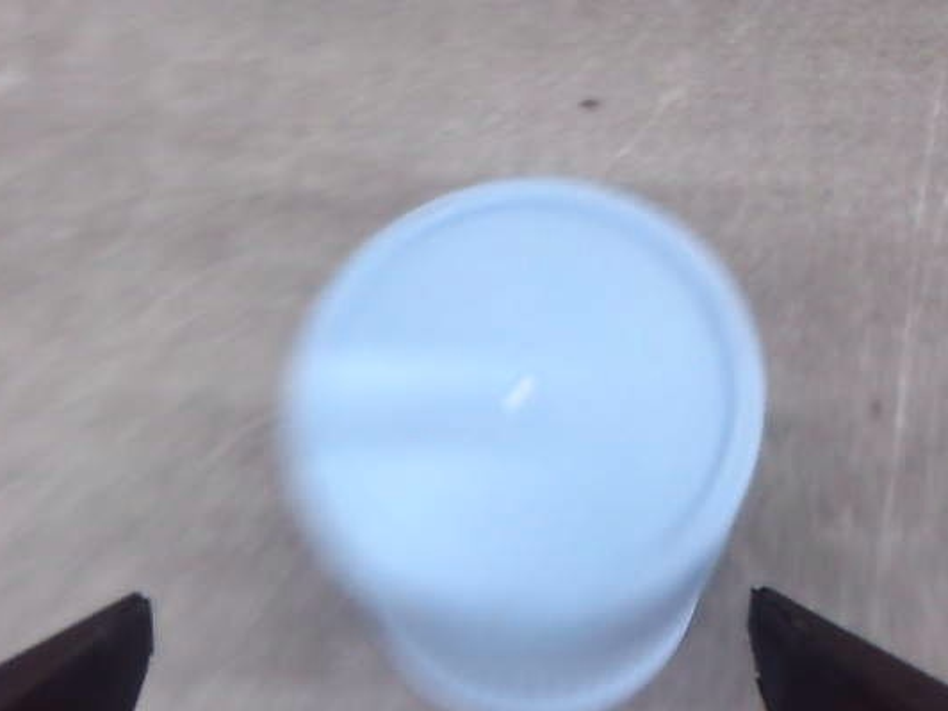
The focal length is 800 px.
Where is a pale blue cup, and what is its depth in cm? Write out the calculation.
Location: (524, 408)
Edge pixels: (299, 343), (725, 537)
Apparent size = √((725 - 299)² + (537 - 343)²) = 468 px
Physical size ≈ 5.7 cm
Depth = focal length · physical size / apparent size = 800 · 5.7 / 468 = 9.7 cm
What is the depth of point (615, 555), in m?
0.091
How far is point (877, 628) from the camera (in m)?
0.186
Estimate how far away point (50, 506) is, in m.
0.215
